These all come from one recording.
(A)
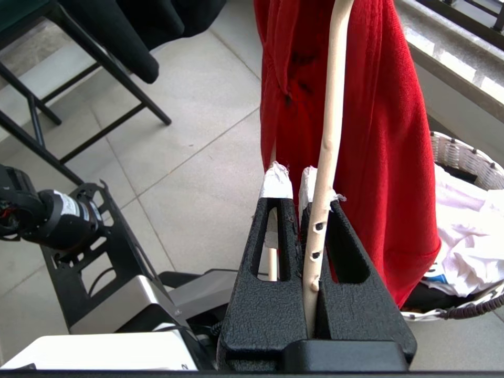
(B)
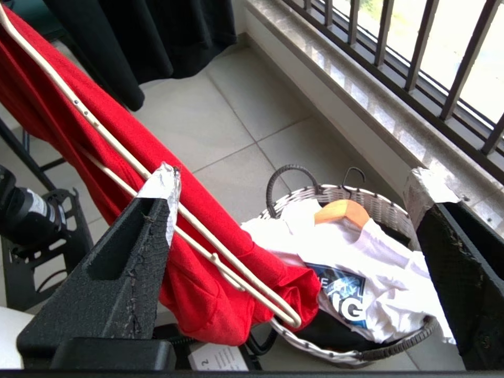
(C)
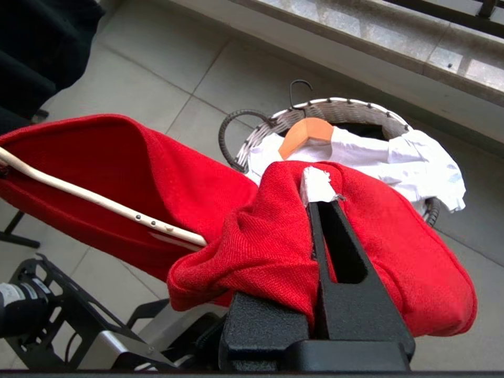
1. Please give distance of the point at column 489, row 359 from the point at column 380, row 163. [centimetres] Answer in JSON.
{"answer_cm": 55.8}
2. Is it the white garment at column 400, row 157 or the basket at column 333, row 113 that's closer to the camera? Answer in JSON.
{"answer": "white garment"}
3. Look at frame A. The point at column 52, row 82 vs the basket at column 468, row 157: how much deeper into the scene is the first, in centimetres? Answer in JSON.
{"answer_cm": 82.1}
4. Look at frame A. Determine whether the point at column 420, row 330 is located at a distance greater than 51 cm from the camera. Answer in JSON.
{"answer": true}
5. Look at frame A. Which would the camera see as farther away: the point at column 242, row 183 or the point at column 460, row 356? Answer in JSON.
{"answer": "point at column 242, row 183"}
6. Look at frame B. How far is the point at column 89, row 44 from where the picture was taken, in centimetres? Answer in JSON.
{"answer_cm": 62.1}
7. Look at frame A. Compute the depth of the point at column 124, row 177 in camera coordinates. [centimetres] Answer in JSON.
{"answer_cm": 129.9}
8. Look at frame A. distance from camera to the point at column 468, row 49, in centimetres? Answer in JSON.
{"answer_cm": 75.1}
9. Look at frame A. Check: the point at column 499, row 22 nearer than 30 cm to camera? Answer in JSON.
{"answer": false}
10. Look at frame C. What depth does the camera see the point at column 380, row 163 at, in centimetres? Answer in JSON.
{"answer_cm": 60.7}
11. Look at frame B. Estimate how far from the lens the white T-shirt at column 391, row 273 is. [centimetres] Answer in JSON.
{"answer_cm": 62.1}
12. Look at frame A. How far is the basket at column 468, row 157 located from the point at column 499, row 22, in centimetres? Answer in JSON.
{"answer_cm": 31.1}
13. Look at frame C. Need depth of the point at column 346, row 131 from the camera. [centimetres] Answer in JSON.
{"answer_cm": 64.6}
